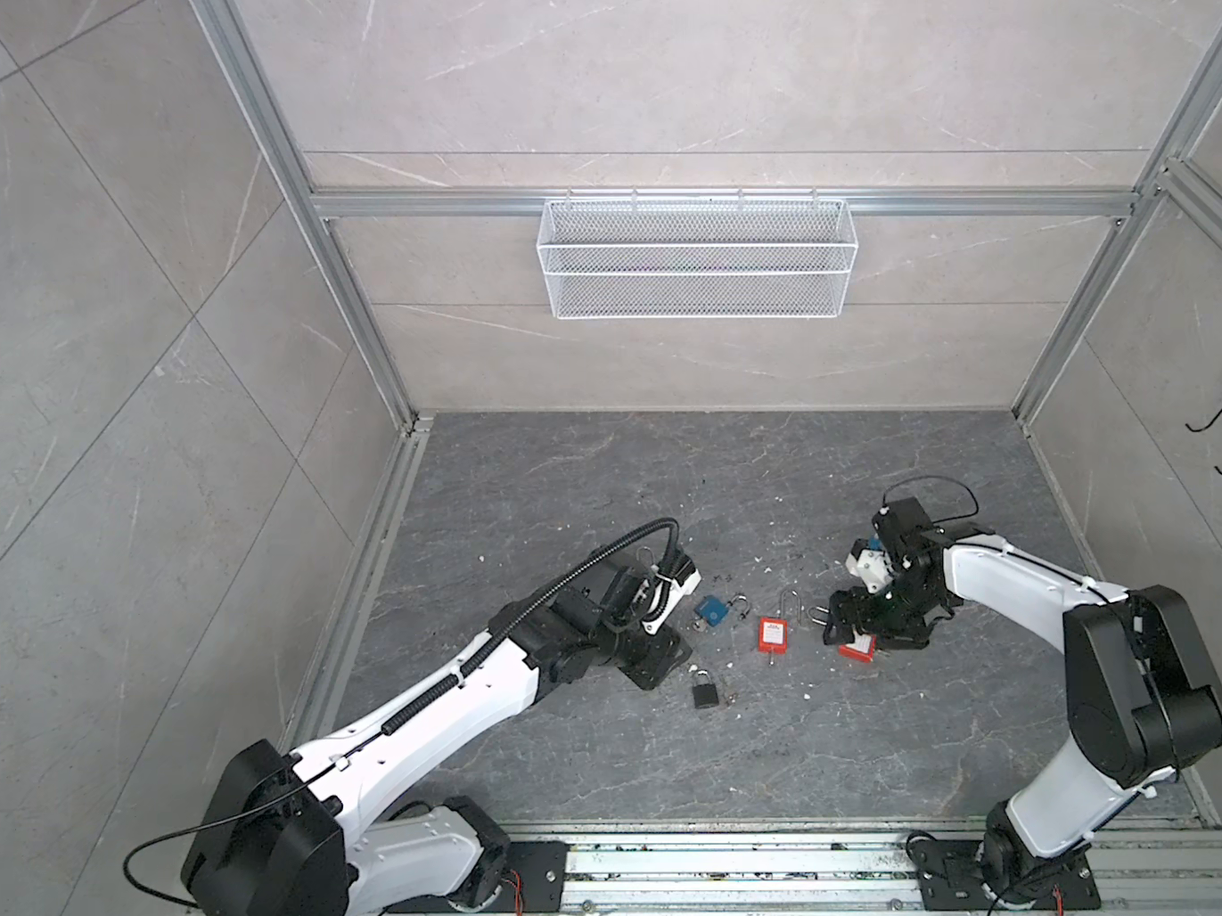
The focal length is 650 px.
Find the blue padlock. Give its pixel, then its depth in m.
(713, 609), 0.971 m
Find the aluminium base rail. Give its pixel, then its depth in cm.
(814, 895), 74.5 cm
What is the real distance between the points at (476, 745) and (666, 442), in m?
0.58
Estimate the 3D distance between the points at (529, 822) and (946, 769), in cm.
52.9
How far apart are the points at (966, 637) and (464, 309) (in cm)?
94.8
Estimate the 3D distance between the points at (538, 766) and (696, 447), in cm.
58.6
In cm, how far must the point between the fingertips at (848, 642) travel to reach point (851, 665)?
3.4
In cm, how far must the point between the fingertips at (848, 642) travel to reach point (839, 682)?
5.7
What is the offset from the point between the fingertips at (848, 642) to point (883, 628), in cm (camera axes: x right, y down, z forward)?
2.1, -4.2, -9.3
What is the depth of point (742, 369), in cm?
121.1
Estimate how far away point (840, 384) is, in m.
1.23
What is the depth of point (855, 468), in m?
1.15
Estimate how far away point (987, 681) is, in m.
0.91
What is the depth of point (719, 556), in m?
1.03
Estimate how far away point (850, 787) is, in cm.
82.0
